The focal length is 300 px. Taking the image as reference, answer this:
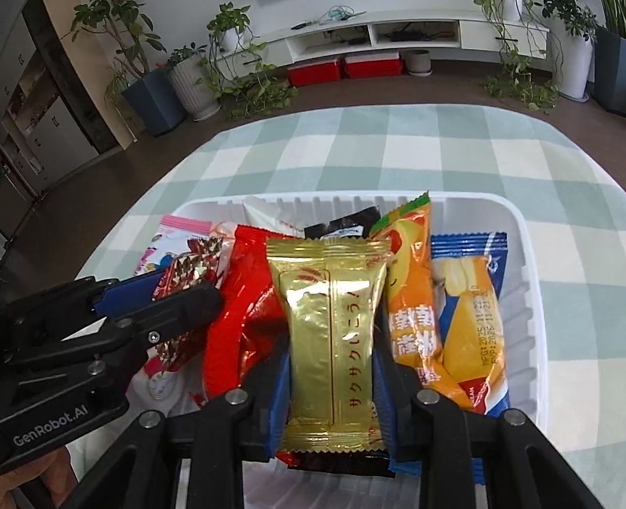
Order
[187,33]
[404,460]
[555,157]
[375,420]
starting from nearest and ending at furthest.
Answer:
1. [404,460]
2. [375,420]
3. [555,157]
4. [187,33]

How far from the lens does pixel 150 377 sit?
0.14m

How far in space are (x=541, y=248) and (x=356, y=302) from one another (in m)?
0.15

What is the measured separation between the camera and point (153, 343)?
0.338 feet

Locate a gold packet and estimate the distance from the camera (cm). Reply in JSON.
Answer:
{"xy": [329, 333], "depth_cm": 10.1}

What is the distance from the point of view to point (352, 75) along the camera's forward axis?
1637 mm

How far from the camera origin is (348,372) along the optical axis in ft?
0.32

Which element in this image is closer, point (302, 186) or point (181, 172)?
point (302, 186)

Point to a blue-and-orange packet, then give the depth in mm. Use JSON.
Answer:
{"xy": [473, 318], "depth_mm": 110}

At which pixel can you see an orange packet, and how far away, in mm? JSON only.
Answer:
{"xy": [408, 290], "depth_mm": 117}

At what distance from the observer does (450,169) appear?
0.23 meters

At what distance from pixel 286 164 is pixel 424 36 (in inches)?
70.05

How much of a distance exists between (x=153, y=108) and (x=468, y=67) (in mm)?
2321

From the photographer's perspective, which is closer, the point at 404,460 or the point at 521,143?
the point at 404,460

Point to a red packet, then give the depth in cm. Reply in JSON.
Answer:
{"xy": [243, 299], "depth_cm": 12.5}

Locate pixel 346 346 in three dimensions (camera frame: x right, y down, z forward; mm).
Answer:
(11, 32, 98)

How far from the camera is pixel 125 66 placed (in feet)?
5.62

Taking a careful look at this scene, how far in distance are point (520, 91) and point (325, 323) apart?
5.772 feet

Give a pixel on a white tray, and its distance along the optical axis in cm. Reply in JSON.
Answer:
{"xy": [527, 270], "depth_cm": 12.2}

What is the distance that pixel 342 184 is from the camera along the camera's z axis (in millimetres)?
248

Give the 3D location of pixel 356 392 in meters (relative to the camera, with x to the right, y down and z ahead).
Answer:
(0.015, 0.048, 0.094)

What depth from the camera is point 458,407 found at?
6.4 centimetres
